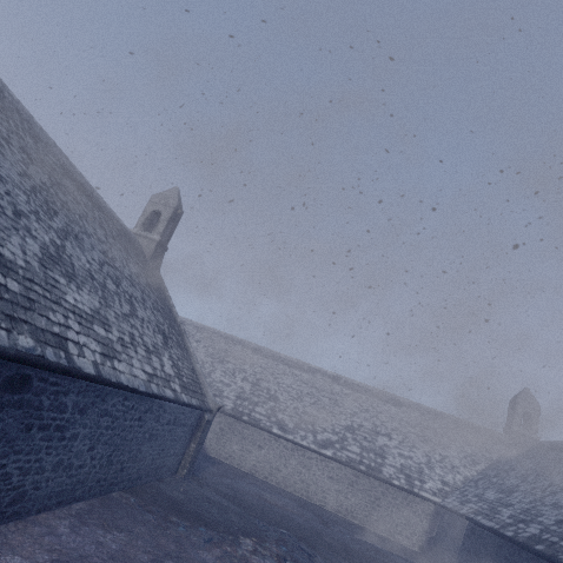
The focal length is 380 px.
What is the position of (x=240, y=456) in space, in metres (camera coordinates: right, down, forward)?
(-2.79, 11.46, 24.44)

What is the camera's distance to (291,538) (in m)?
13.5

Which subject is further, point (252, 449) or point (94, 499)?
point (252, 449)

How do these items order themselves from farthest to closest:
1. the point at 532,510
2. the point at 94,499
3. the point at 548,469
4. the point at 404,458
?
the point at 404,458
the point at 548,469
the point at 532,510
the point at 94,499

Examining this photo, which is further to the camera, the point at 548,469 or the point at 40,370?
the point at 548,469

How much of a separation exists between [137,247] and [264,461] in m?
15.9

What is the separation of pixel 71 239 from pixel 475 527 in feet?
69.6

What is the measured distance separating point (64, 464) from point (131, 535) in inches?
88.8

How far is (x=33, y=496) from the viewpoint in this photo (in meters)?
6.86

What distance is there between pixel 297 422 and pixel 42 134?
22362 millimetres

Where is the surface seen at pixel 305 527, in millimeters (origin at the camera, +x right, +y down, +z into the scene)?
(933, 10504, 16222)

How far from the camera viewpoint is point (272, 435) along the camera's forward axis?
24.9m

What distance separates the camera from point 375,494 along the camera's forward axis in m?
23.4

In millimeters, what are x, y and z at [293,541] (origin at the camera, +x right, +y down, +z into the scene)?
(356, 9155, 13328)

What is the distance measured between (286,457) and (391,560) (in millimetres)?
8535

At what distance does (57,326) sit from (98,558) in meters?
4.32

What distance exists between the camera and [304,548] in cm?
1305

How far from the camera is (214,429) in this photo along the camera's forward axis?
25123 mm

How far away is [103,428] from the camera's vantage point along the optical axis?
28.3ft

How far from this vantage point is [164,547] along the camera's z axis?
8.27 meters

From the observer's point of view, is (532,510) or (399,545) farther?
(399,545)

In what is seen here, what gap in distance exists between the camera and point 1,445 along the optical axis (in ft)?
18.7

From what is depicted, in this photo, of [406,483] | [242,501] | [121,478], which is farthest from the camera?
[406,483]
